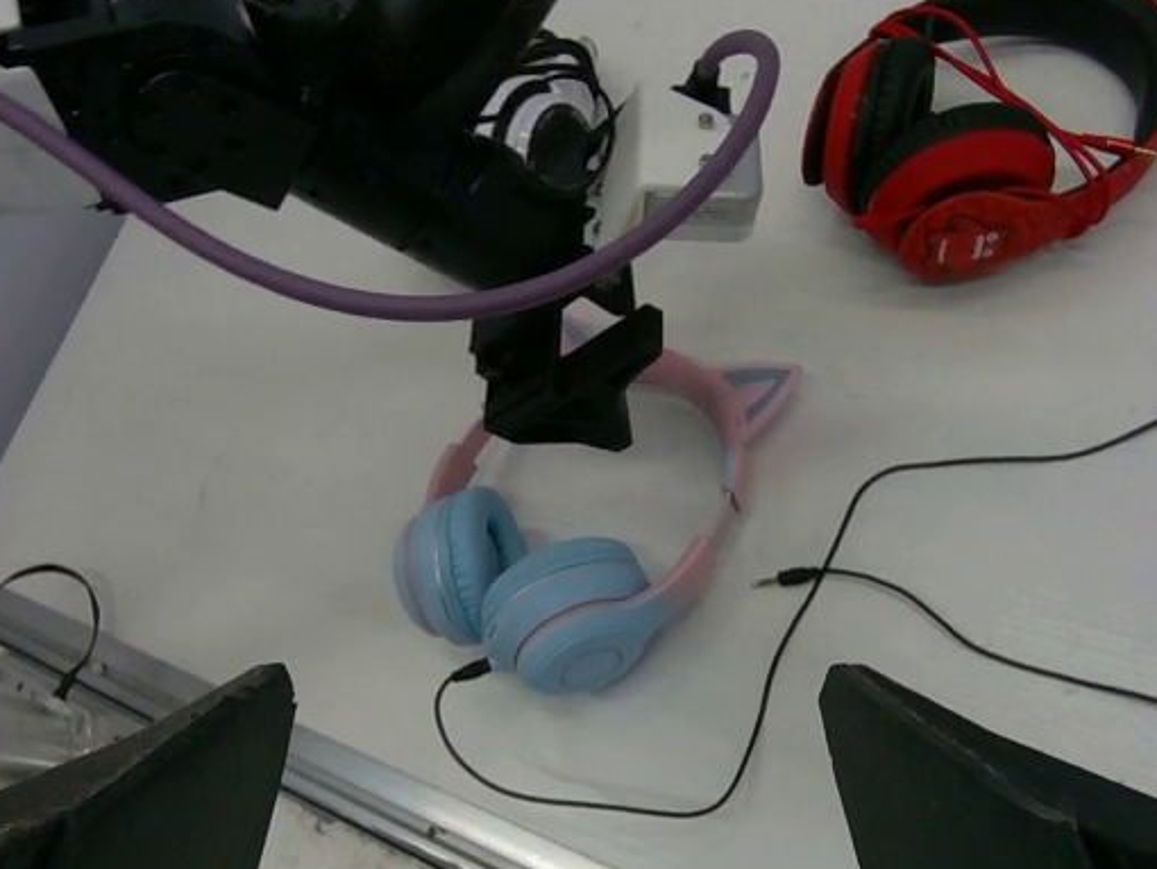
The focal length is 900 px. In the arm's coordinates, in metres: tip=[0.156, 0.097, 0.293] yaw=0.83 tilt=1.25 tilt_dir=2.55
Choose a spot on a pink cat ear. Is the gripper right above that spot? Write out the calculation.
Pink cat ear: at (763, 386)
Where the gripper would land: (830, 811)
Error right in the picture ≈ -0.006 m
Error up in the picture ≈ 0.211 m
Picture right, in the arm's axes = (cos(yaw), sin(yaw)) = (cos(0.83), sin(0.83)) = (0.675, 0.738)
Picture up, in the arm's axes = (-sin(yaw), cos(yaw)) = (-0.738, 0.675)
Move = error right × picture right + error up × picture up = -0.006 × (0.675, 0.738) + 0.211 × (-0.738, 0.675) = (-0.160, 0.138) m
Target = tip + move = (0.156, 0.097) + (-0.160, 0.138) = (-0.004, 0.235) m
Distance to move = √((-0.160)² + 0.138²) = 0.211 m
Lined up (within 0.02 m)? 0.211 ≥ 0.02, so no
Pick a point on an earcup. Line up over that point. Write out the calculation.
Earcup: at (454, 550)
Where the gripper would land: (830, 811)
Error right in the picture ≈ -0.161 m
Error up in the picture ≈ 0.129 m
Picture right, in the arm's axes = (cos(yaw), sin(yaw)) = (cos(0.83), sin(0.83)) = (0.675, 0.738)
Picture up, in the arm's axes = (-sin(yaw), cos(yaw)) = (-0.738, 0.675)
Move = error right × picture right + error up × picture up = -0.161 × (0.675, 0.738) + 0.129 × (-0.738, 0.675) = (-0.204, -0.032) m
Target = tip + move = (0.156, 0.097) + (-0.204, -0.032) = (-0.048, 0.065) m
Distance to move = √((-0.204)² + (-0.032)²) = 0.206 m
Lined up already (within 0.02 m)? 0.206 ≥ 0.02, so no
